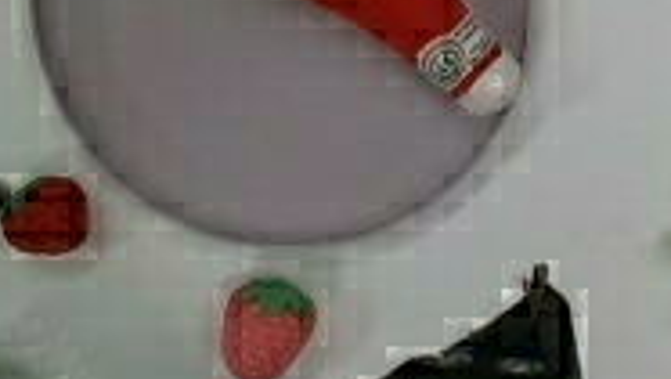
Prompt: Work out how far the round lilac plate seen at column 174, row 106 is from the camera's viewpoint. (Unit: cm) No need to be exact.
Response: About 60 cm from the camera.

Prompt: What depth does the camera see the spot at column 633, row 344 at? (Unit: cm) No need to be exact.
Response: Somewhere near 58 cm.

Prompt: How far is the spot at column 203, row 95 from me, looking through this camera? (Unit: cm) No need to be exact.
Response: It's roughly 60 cm from the lens.

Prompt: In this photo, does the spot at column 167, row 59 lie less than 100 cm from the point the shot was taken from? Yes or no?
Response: yes

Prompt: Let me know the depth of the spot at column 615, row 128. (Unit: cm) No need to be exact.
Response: The camera is 58 cm from the spot at column 615, row 128.

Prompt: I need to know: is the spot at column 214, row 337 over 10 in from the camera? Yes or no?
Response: yes

